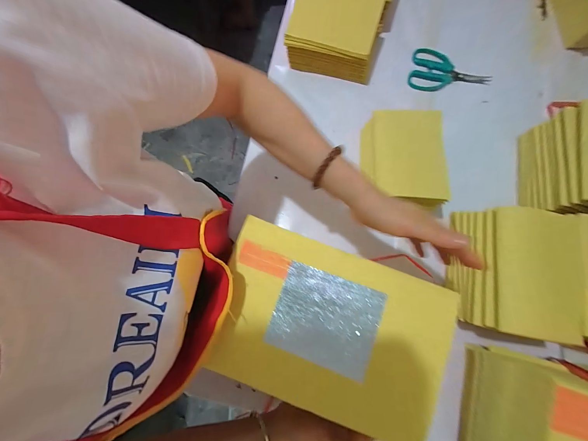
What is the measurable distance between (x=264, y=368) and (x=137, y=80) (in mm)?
262

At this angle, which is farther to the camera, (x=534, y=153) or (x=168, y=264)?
(x=534, y=153)

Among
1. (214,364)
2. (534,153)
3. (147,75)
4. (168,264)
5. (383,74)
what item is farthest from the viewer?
(383,74)

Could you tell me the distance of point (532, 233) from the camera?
13.69 inches

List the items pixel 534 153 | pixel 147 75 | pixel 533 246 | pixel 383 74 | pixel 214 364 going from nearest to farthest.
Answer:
pixel 147 75 → pixel 214 364 → pixel 533 246 → pixel 534 153 → pixel 383 74

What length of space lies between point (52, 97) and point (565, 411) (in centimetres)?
46.9

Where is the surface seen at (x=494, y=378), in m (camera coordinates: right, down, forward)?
(0.253, 0.199, 0.331)

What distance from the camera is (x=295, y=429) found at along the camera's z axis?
316mm

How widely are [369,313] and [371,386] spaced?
67mm

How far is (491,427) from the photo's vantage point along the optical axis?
315 millimetres

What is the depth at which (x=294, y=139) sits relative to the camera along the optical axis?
1.006 ft

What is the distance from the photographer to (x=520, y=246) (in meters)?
0.356

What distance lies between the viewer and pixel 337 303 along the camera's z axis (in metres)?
0.277

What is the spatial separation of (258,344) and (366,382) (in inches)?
4.42

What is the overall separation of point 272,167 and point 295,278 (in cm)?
30.6

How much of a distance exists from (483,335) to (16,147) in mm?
560

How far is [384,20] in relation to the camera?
52.7 cm

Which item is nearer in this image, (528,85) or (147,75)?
(147,75)

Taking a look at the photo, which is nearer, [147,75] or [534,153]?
[147,75]

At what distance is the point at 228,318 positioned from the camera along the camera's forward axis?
0.273 meters

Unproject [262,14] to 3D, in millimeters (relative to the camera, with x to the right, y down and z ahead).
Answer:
(-198, -1302, 1661)

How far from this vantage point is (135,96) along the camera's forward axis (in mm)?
165

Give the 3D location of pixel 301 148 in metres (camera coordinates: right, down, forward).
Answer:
(0.008, -0.085, 0.310)
